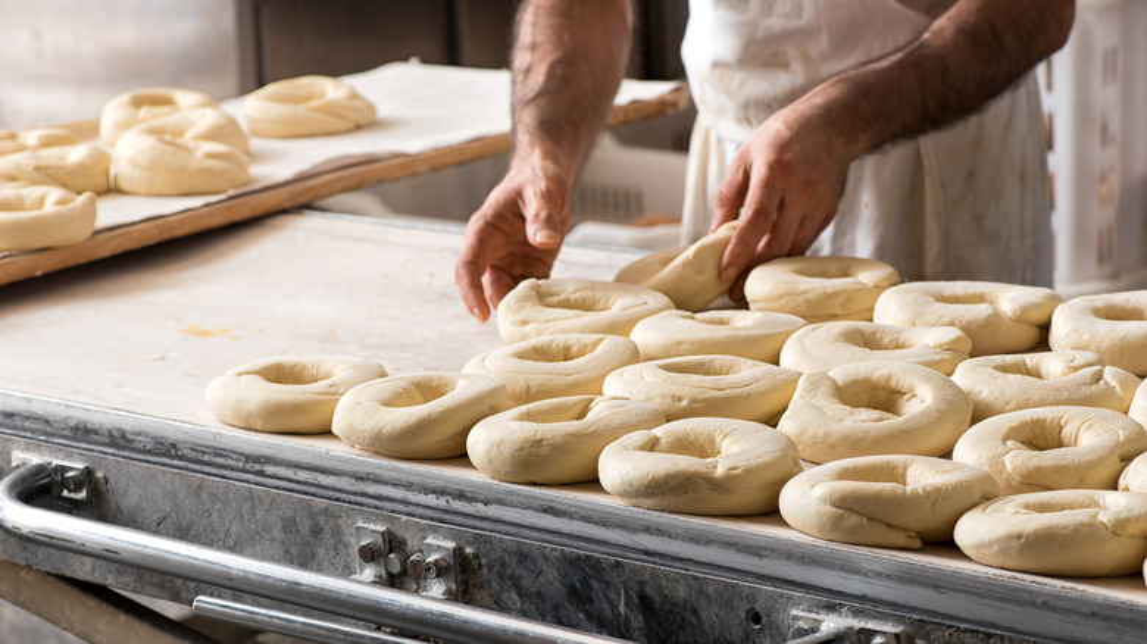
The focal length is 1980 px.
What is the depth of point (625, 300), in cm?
177.3
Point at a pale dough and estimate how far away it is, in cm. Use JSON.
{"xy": [884, 499], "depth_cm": 132.7}
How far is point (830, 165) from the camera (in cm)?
179.1
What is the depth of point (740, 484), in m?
1.371
